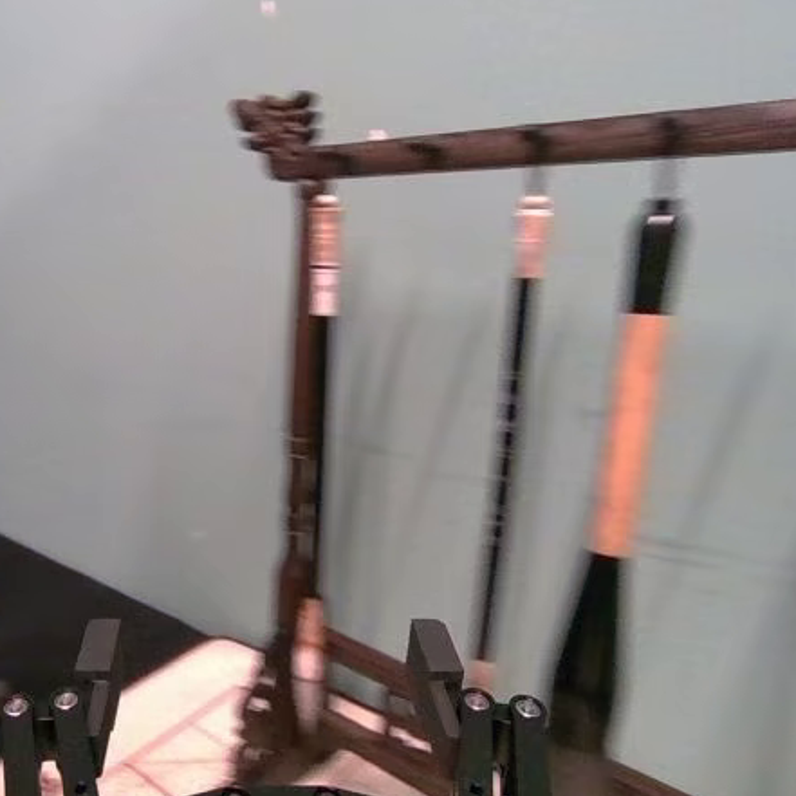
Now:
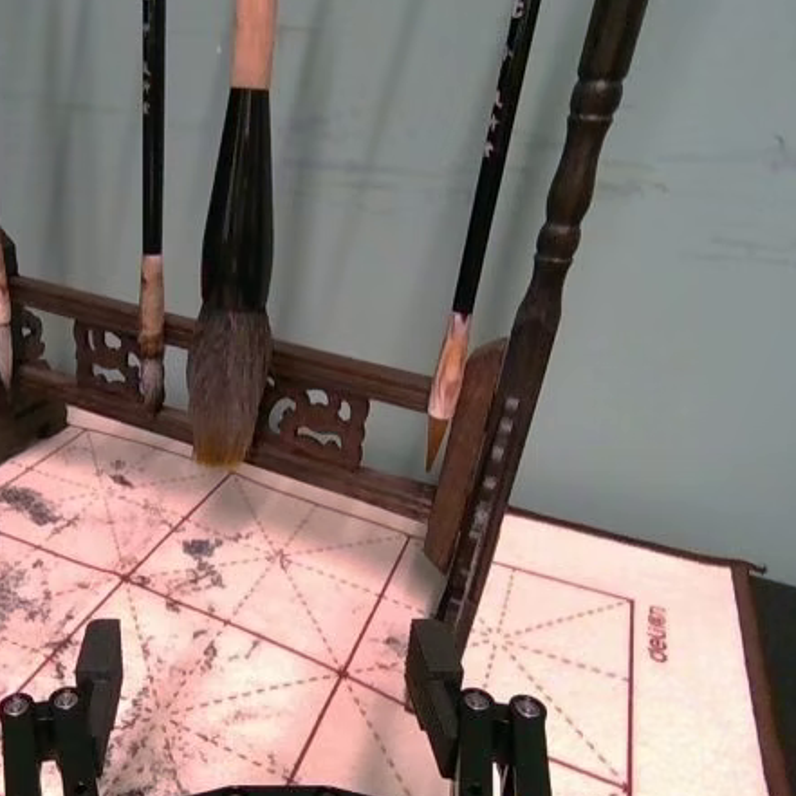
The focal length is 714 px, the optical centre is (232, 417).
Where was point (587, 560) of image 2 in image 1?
out of view
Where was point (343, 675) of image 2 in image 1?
out of view
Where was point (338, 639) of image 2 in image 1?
out of view
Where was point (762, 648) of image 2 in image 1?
out of view
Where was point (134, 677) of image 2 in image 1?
out of view
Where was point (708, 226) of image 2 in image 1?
out of view
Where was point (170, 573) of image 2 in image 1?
out of view
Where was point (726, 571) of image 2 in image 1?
out of view
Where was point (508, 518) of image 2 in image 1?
out of view
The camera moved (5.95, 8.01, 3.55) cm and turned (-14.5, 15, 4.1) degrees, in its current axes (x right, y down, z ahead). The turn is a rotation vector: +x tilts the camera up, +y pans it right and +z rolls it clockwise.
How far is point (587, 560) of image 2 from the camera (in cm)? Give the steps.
Match in image 1: out of view, so can't triangulate
Depth by eye ≈ 32.9 cm
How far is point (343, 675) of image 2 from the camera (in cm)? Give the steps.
Match in image 1: out of view, so can't triangulate
Depth by eye ≈ 26.7 cm
